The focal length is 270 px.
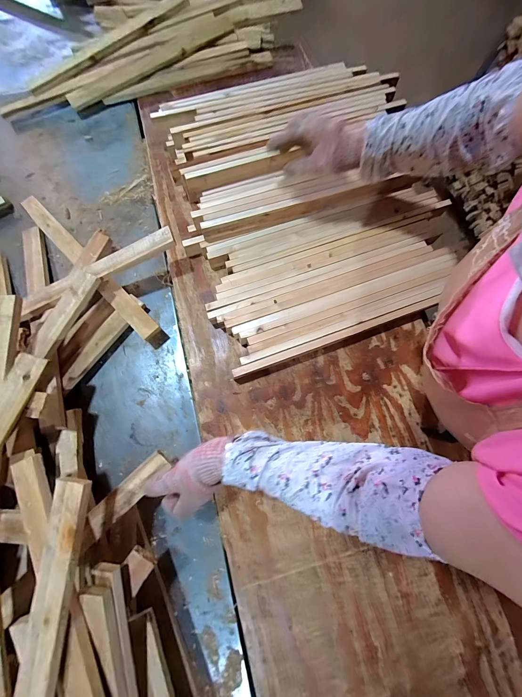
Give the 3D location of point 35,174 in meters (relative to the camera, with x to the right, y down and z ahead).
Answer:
(-0.559, -0.431, 0.670)

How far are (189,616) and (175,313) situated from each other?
1.790 feet

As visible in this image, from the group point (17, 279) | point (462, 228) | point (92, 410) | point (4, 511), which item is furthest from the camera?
point (462, 228)

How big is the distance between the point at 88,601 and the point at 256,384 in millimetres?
378

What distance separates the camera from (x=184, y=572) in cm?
47.0

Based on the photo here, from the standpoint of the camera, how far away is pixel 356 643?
0.431m

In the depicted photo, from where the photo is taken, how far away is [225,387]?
0.536 metres

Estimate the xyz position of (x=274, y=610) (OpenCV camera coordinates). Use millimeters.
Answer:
(22, 427, 441)

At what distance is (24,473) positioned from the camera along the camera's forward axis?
1.218 ft

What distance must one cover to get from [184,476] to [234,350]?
256mm

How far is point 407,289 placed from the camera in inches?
21.46

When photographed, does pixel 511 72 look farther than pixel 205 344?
No

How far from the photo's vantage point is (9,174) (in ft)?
2.212

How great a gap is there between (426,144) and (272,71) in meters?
0.625

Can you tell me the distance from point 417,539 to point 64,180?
0.961 metres

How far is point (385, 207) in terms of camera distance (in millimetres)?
591

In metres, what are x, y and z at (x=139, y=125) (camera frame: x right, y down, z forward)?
(-0.322, -0.590, 0.717)

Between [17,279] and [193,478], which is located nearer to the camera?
[193,478]

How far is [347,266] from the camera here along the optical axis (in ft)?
1.826

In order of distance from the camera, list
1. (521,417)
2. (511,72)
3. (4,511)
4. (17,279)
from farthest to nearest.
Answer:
(17,279) → (4,511) → (511,72) → (521,417)

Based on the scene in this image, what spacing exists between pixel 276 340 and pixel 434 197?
0.475m

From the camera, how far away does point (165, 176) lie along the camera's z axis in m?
0.657

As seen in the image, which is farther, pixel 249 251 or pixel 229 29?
pixel 229 29
